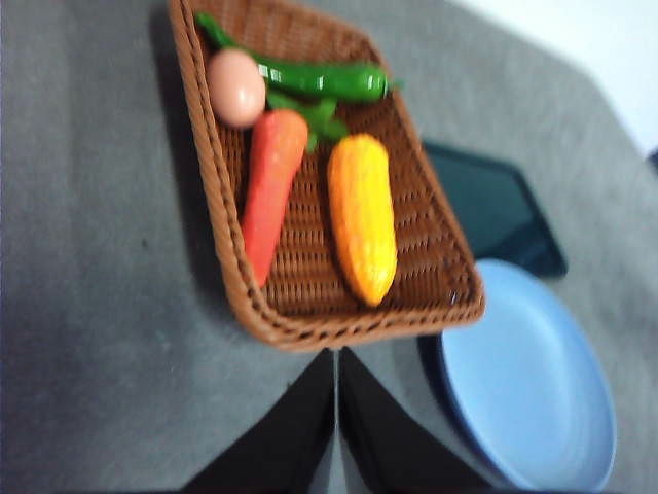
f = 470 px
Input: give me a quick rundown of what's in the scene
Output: A brown woven basket sits on a dark gray surface, holding a long red-orange item, a yellow one, a pinkish round one and some green pieces. A light blue plate and a dark teal, flat rectangular item are next to it. Dark gripper parts show at the bottom edge.
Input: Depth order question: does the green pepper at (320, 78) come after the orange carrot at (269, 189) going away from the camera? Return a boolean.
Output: True
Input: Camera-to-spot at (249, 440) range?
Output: Around 79 mm.
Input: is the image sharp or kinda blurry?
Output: A bit soft and blurry.
